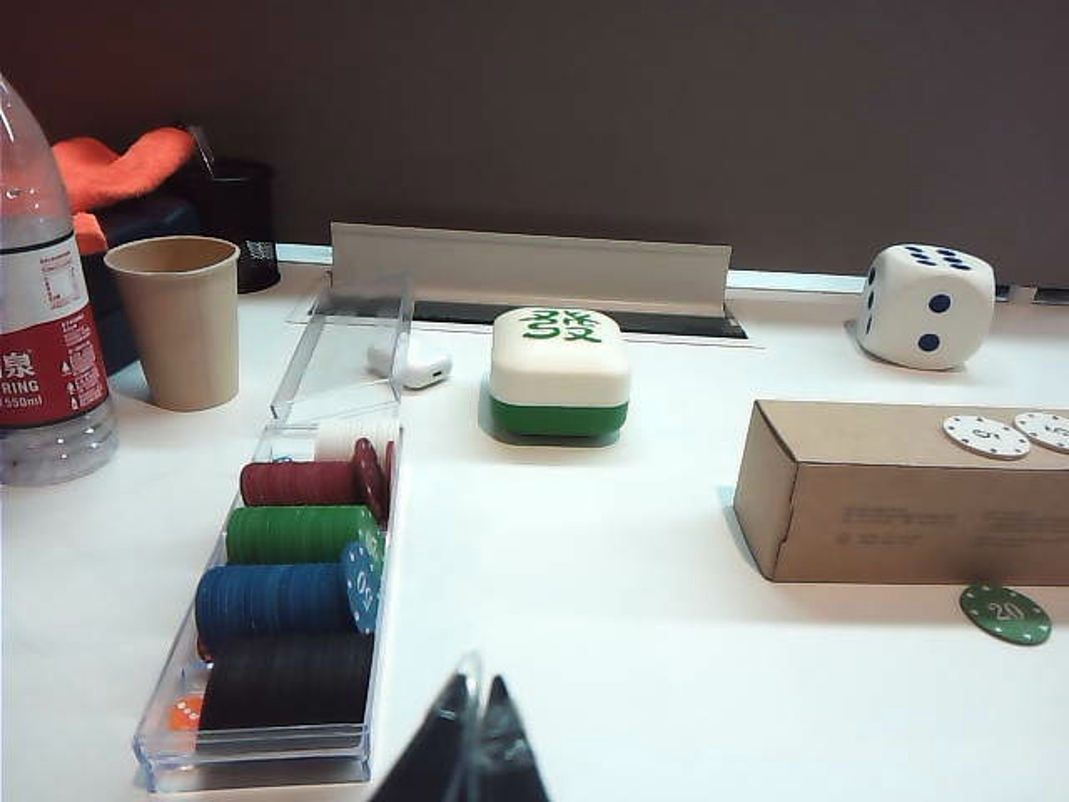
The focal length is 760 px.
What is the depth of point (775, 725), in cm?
29.2
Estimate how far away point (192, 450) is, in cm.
43.7
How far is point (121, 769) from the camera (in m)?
0.26
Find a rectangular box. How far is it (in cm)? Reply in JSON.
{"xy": [911, 488], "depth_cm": 34.7}
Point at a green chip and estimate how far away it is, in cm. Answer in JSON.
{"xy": [1003, 614], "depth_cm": 35.5}
